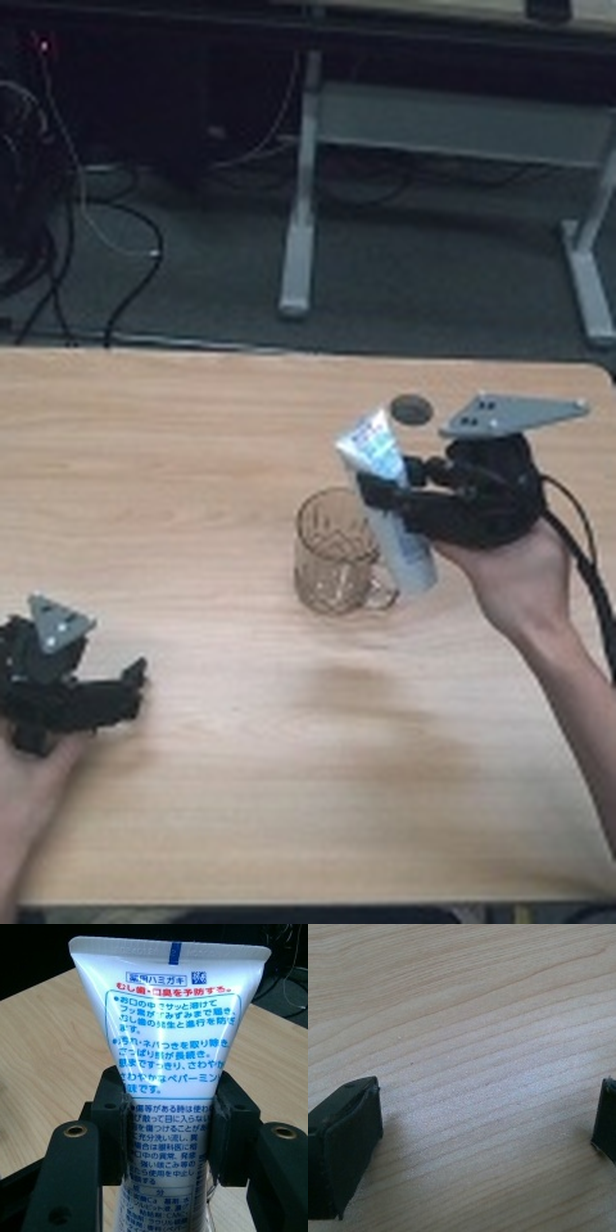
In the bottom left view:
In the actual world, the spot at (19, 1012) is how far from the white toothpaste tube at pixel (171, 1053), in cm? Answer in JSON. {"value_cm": 45.5}
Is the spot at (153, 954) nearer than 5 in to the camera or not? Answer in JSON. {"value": true}
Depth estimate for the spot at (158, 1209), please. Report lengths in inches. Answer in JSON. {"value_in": 3.6}
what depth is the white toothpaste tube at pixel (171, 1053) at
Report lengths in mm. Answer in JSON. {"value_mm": 85}
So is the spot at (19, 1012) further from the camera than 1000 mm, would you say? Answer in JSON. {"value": false}
